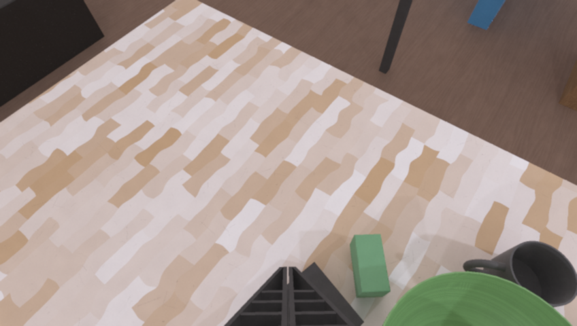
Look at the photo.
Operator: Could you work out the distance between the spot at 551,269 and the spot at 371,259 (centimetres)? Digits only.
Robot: 21.9
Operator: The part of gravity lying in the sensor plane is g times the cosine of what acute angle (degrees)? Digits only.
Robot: 60
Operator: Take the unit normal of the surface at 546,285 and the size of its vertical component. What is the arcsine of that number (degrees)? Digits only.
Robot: 2
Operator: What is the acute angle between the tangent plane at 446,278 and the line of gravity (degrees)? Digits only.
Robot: 12
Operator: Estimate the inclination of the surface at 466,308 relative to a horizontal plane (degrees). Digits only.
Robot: 50
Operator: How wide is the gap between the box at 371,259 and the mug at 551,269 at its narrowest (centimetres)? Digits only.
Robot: 9.7
